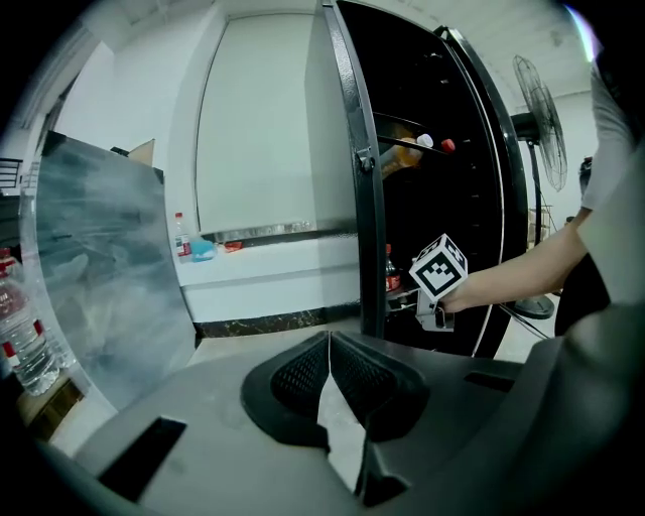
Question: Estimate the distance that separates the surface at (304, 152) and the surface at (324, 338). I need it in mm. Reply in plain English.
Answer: Roughly 878 mm.

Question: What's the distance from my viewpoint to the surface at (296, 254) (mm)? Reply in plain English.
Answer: I'd say 621 mm.

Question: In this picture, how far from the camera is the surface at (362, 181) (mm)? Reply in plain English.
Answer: Maybe 153 mm.

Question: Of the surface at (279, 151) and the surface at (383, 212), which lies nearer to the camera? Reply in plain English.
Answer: It's the surface at (383, 212).

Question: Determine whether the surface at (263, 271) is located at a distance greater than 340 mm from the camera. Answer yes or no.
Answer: Yes

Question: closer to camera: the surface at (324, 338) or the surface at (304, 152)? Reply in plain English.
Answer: The surface at (324, 338).

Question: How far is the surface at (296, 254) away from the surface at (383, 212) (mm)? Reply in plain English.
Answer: I get 495 mm.

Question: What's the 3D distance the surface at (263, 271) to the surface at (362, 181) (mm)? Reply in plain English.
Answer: Close to 555 mm.

